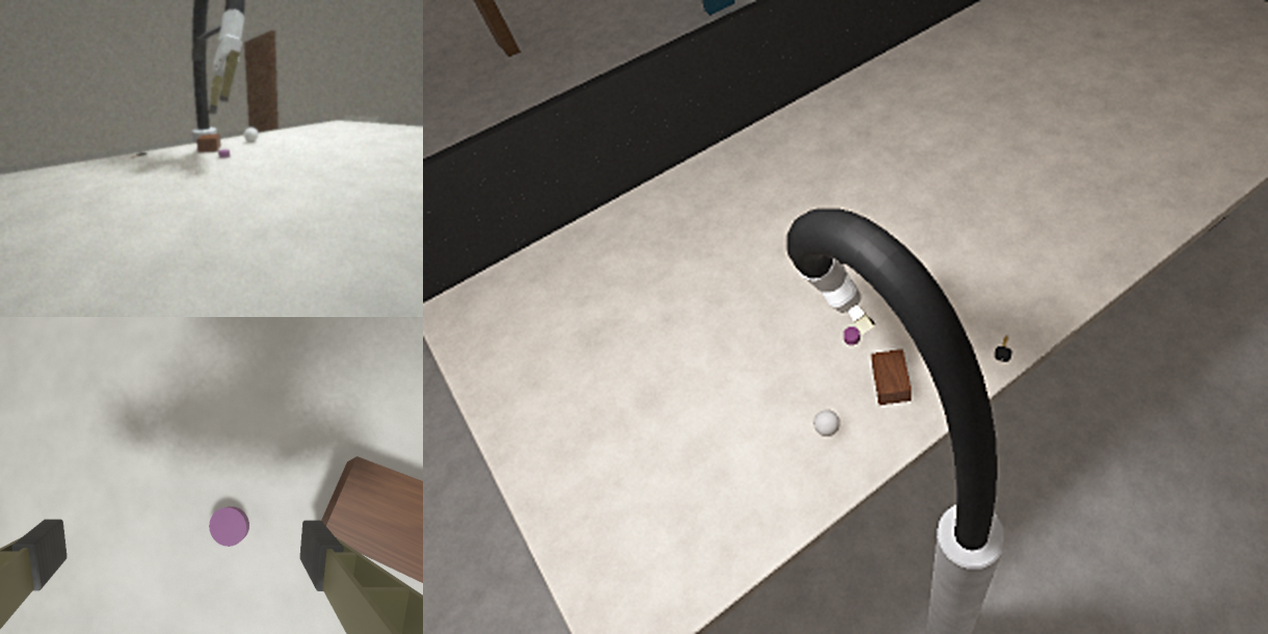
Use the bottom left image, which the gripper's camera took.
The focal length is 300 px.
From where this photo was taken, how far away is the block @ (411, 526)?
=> 6.5 in
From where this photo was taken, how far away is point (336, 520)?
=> 6.9 in
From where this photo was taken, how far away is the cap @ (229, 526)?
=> 8.4 in
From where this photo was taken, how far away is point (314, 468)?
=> 8.4 in
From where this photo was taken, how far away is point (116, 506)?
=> 10.1 in
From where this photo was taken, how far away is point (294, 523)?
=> 8.5 in
